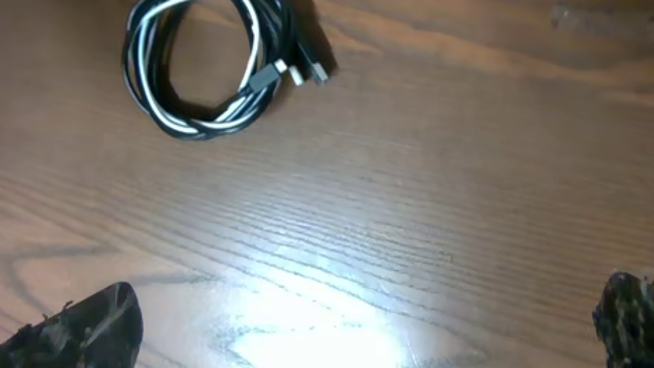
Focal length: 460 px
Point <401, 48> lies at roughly 29.1 centimeters from the camera.
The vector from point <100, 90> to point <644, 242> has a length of 38.7 centimeters.
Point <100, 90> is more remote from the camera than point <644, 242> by 8.3 centimeters.
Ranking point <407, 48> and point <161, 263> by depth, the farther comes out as point <161, 263>.
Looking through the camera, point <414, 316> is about 30.7 centimeters away.
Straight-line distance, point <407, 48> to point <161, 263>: 23.6 centimeters.
